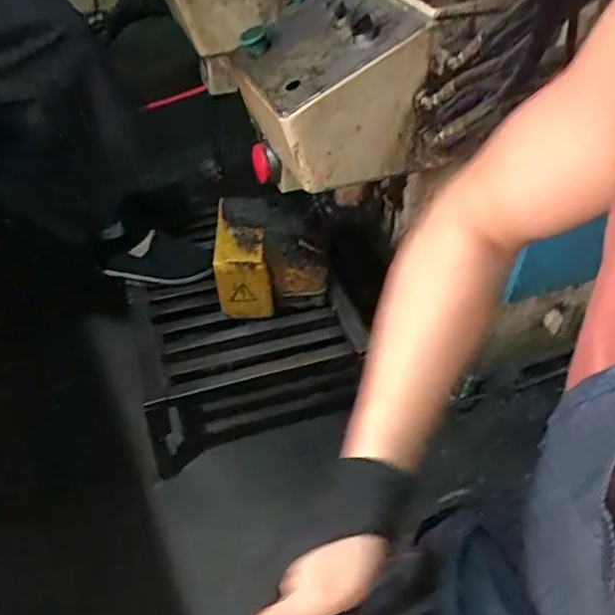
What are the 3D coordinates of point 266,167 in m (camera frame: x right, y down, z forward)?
(-0.070, -0.235, 1.011)

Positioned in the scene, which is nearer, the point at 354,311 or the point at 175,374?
the point at 175,374

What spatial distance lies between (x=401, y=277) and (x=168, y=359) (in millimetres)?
808

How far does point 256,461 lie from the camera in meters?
1.263

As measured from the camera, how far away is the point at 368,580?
0.325m

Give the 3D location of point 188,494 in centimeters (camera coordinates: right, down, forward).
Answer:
(-24.9, 39.1, 122.8)

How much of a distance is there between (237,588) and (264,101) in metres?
0.927

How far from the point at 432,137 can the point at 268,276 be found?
0.447m

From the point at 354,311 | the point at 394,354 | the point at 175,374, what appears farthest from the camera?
the point at 354,311

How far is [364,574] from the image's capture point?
326 millimetres

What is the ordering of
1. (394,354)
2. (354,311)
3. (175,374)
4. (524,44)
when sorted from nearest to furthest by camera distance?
(394,354)
(524,44)
(175,374)
(354,311)

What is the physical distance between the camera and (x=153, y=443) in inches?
48.02

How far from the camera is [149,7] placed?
58.78 inches

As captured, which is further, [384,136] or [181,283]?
[181,283]

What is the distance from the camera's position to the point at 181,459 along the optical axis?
4.053ft

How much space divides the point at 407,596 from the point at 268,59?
690 mm

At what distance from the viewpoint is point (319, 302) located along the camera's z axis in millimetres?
1233

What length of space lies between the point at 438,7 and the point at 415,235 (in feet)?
1.588

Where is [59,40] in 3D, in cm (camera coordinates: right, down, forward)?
(-49.5, -53.2, 118.8)

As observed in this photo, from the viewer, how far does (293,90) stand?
0.778 metres

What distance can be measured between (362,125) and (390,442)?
0.548 meters

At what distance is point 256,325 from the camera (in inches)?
47.44
